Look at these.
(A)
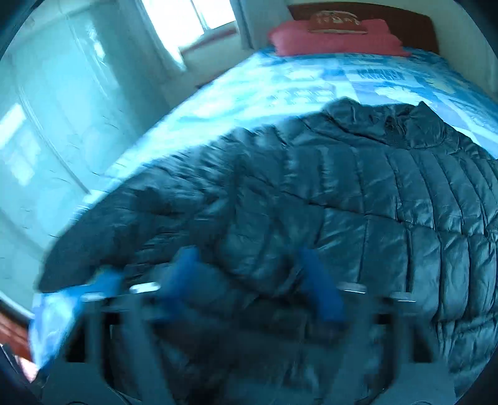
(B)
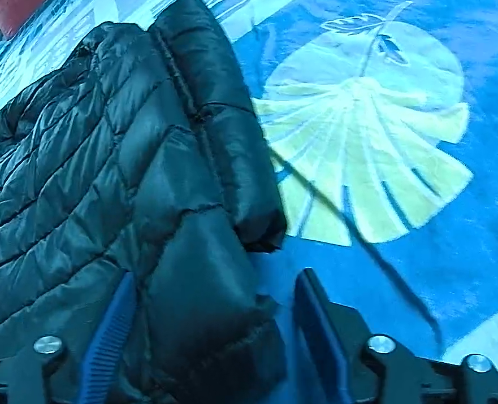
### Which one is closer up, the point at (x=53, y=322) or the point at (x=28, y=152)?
the point at (x=53, y=322)

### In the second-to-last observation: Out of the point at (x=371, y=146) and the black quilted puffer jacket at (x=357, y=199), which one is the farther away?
the point at (x=371, y=146)

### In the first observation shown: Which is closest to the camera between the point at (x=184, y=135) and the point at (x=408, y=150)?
the point at (x=408, y=150)

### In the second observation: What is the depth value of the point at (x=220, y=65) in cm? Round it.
~17 centimetres

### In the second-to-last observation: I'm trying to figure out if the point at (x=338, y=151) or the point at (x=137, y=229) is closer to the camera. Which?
the point at (x=137, y=229)

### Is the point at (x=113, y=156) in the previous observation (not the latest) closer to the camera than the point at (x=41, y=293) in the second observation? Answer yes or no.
no

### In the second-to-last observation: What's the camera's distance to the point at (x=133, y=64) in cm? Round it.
~146 centimetres

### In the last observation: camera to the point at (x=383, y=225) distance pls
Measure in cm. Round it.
~12 centimetres

